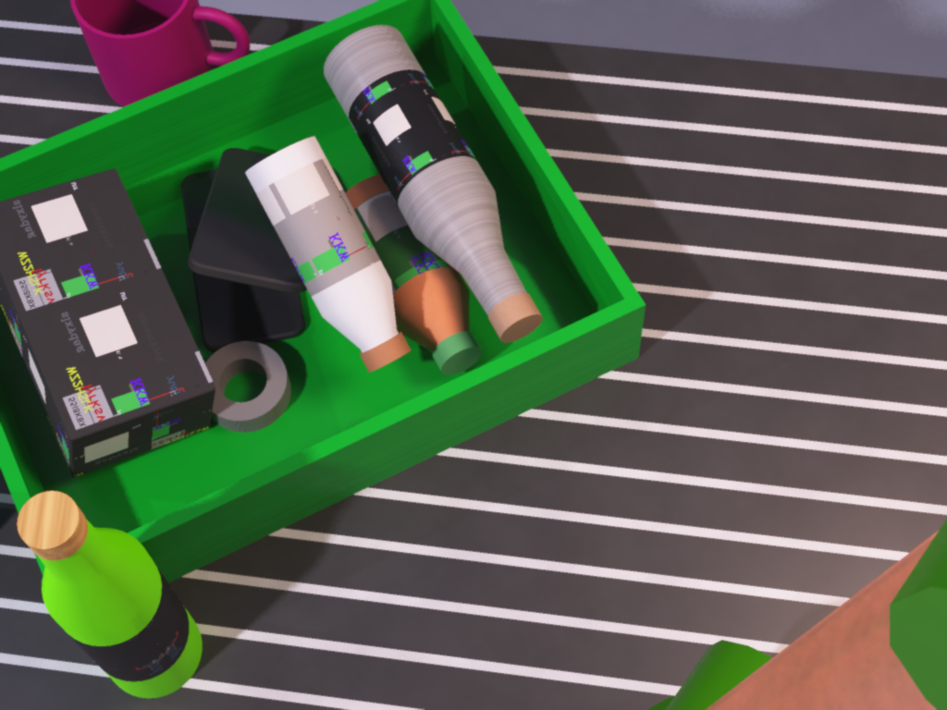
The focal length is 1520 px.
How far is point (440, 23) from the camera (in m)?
1.087
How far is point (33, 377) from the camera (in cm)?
98.0
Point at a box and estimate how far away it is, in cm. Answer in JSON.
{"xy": [99, 324], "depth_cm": 95.0}
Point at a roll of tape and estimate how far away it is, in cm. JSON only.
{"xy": [264, 403], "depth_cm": 99.6}
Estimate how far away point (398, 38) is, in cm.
102.5
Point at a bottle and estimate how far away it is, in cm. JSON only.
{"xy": [330, 249], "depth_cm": 93.5}
